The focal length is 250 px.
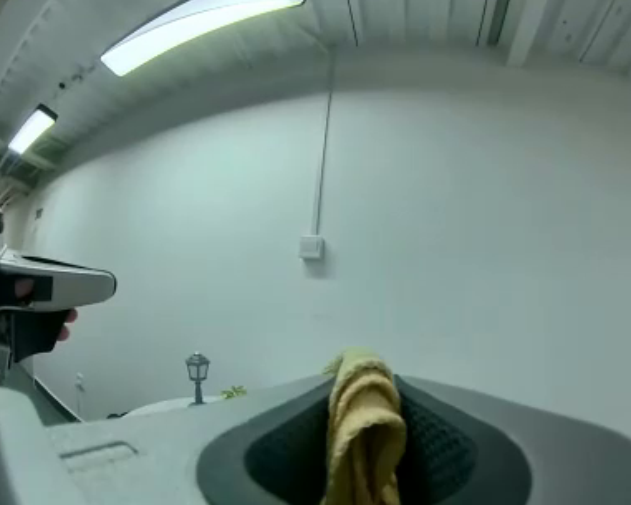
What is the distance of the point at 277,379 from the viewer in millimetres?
910

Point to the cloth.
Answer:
(363, 477)

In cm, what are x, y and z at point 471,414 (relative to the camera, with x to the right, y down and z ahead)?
(4.4, 4.9, 5.7)

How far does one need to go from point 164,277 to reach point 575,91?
231.3cm

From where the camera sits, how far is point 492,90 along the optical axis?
0.872 meters

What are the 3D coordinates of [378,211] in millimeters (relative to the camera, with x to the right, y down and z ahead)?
(236, -159, 923)

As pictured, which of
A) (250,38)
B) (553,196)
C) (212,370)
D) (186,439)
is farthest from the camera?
(250,38)

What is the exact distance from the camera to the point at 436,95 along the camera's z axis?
95.5 cm

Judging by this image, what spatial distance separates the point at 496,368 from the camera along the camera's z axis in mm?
663

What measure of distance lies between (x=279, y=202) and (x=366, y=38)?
42.59 inches

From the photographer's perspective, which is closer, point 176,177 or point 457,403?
point 457,403

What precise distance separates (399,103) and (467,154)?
40.2 cm

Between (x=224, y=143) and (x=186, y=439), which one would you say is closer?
(x=186, y=439)

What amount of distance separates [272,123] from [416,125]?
0.701m

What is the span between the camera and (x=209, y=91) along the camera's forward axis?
1444 millimetres

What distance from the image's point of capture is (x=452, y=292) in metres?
0.770

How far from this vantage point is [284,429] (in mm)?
68

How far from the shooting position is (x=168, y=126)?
4.898 feet
